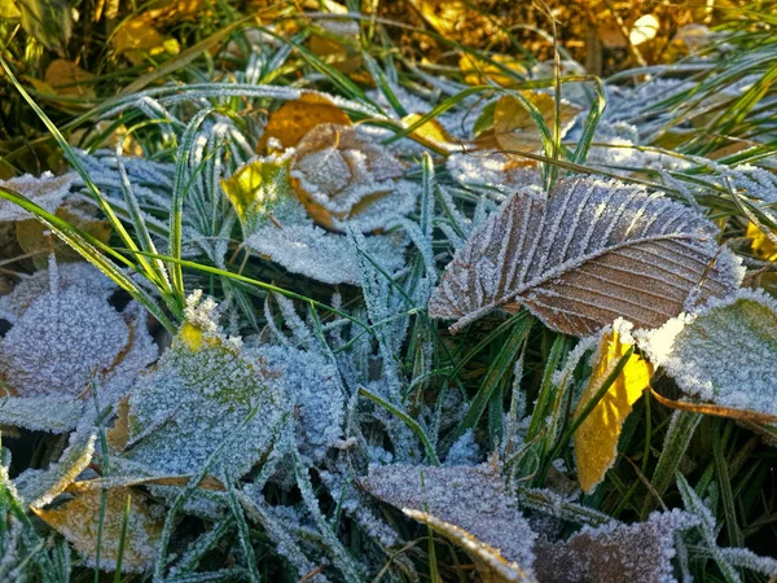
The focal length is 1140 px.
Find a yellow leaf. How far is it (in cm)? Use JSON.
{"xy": [608, 408], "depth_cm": 30.1}
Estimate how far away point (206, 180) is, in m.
0.42
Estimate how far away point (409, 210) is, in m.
0.41
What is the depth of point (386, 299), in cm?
36.7
